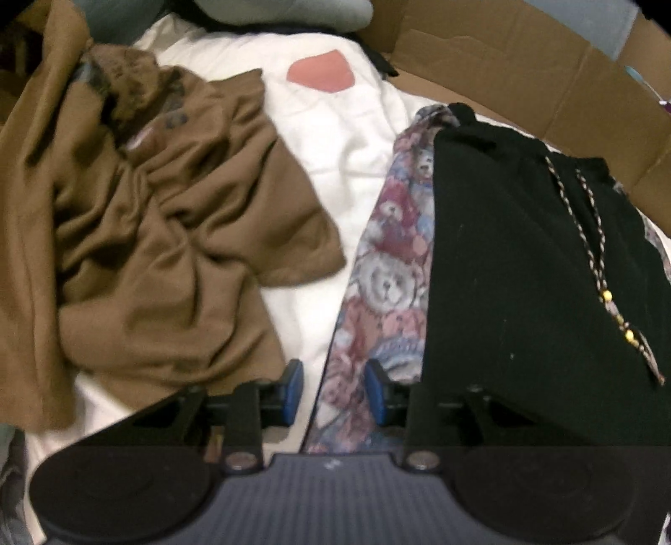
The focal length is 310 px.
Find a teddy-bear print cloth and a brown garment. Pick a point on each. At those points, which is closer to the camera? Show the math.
Teddy-bear print cloth: at (381, 324), depth ≈ 17.3 cm
Brown garment: at (147, 222), depth ≈ 13.6 cm
Depths: 13.6 < 17.3
Answer: brown garment
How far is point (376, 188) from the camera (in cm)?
22.0
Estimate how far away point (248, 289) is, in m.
0.154
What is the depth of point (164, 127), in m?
0.149
